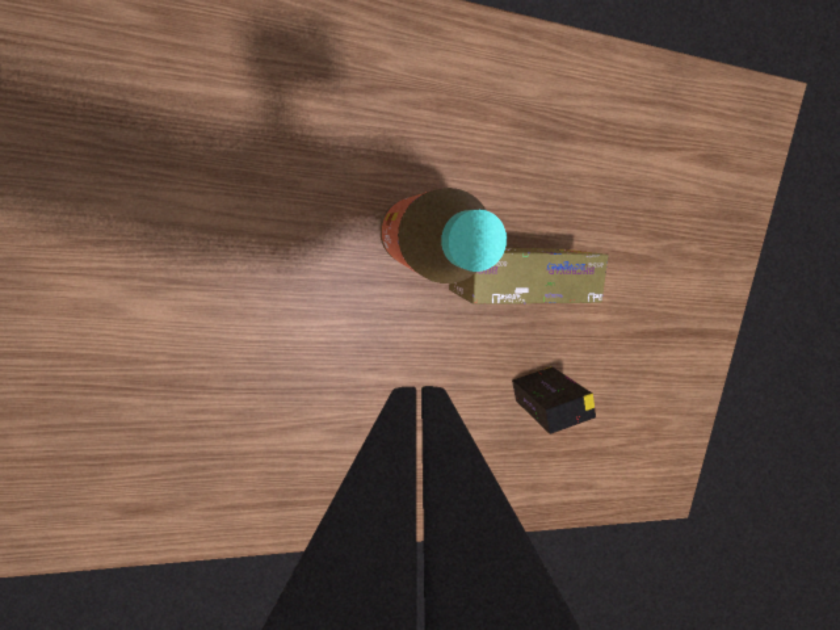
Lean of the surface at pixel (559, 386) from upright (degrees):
0
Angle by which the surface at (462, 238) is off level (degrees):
0
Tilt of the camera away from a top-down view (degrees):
18
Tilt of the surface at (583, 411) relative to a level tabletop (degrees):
0
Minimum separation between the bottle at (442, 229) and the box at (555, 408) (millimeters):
153
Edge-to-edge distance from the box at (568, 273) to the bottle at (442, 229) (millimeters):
9
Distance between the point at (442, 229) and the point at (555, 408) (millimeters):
213
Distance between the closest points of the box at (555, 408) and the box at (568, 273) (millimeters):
81
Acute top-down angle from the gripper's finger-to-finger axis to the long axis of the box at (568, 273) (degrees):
2
